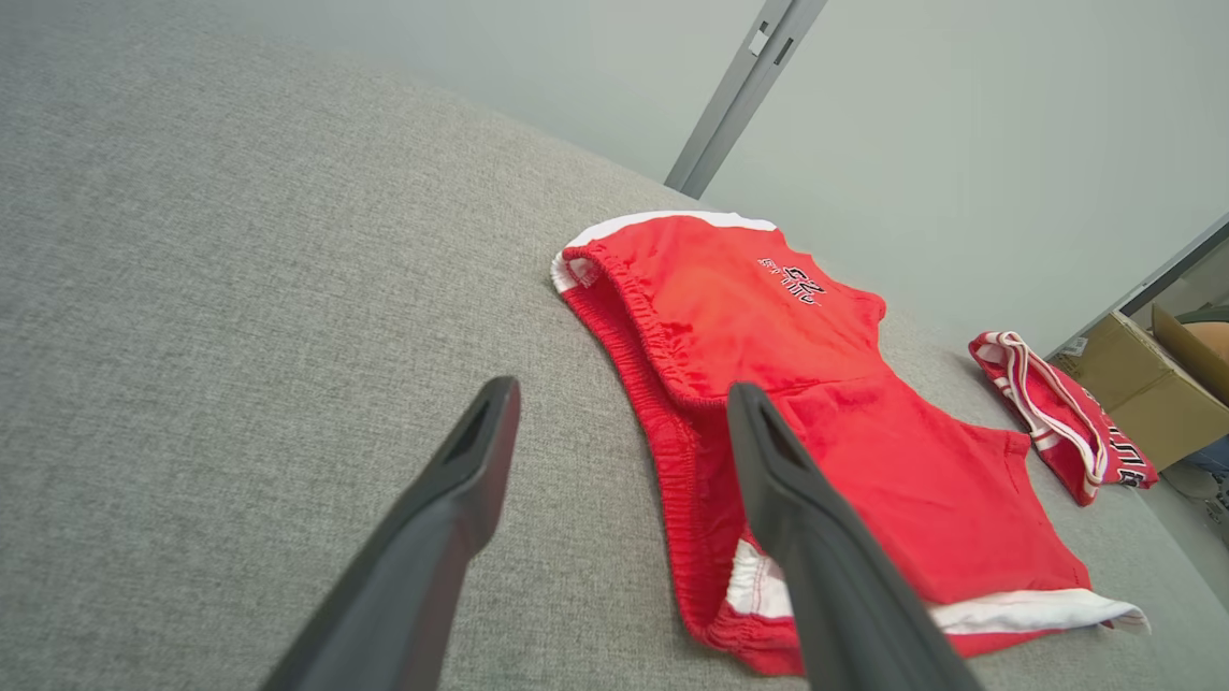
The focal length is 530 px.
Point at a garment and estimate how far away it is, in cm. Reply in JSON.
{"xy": [1092, 455], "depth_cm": 37.3}
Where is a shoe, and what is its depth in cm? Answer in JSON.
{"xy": [1196, 485], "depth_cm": 150.6}
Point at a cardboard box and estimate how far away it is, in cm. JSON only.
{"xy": [1168, 390], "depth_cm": 88.8}
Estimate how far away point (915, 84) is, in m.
0.692
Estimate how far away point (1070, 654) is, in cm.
26.2
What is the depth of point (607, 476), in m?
0.197
